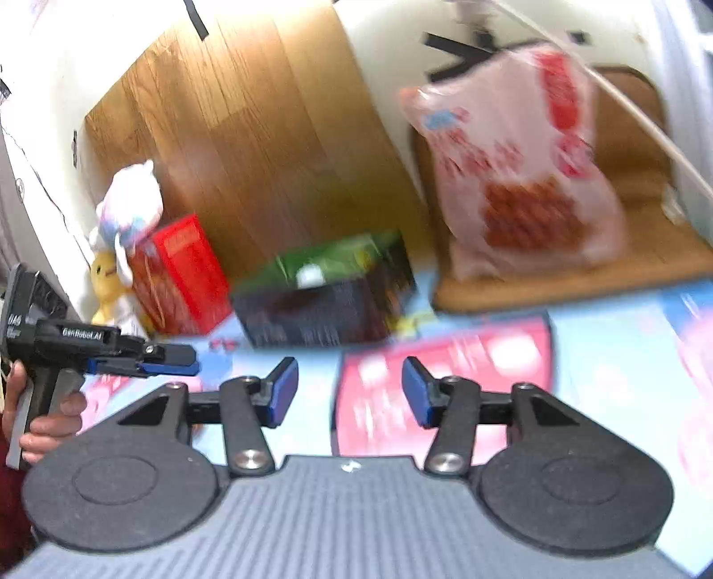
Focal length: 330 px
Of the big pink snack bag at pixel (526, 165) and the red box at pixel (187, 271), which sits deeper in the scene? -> The red box
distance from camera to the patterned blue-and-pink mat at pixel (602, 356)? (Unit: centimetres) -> Approximately 19.5 centimetres
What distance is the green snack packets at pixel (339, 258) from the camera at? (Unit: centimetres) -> Approximately 44.9 centimetres
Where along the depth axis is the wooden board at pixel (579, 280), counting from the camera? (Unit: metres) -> Approximately 0.268 metres
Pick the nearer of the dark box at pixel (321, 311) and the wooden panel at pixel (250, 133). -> The dark box
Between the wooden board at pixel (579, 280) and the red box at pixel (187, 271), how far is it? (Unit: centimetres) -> Approximately 55.5 centimetres
